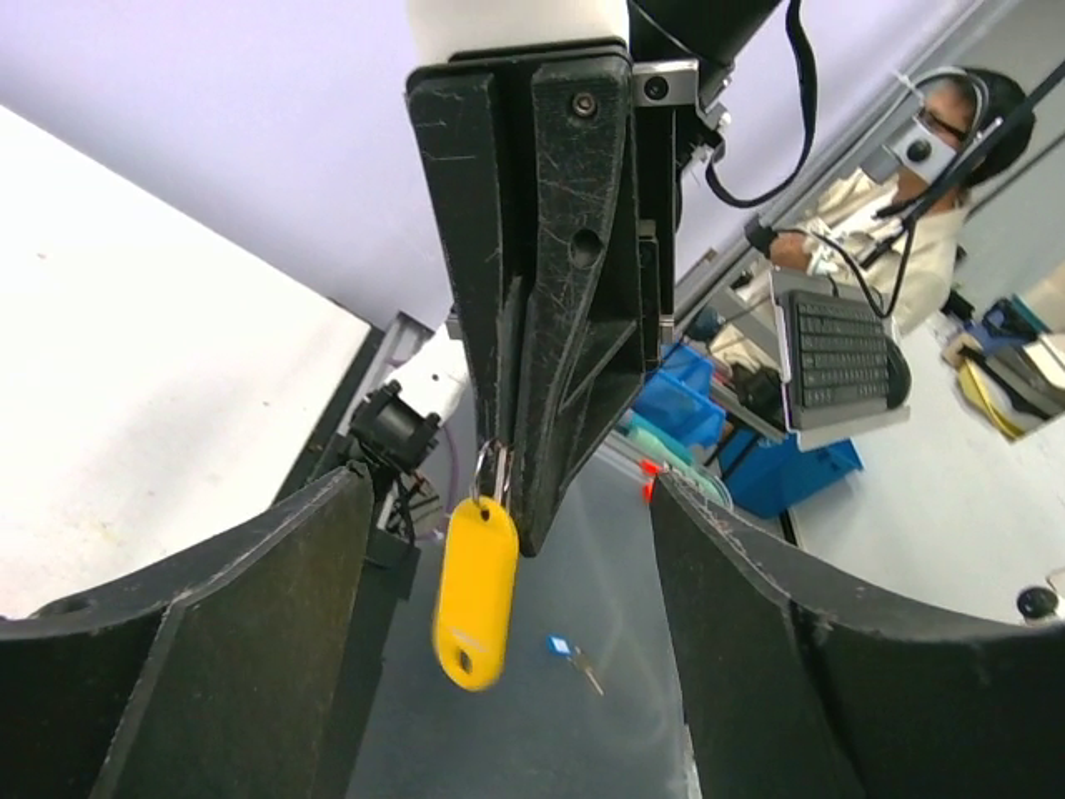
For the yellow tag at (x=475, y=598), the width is 0.7 inches.
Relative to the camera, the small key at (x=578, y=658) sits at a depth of 29.0 inches.
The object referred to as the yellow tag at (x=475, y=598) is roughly 1.7 inches long.
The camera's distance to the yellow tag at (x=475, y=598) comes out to 6.1 inches.
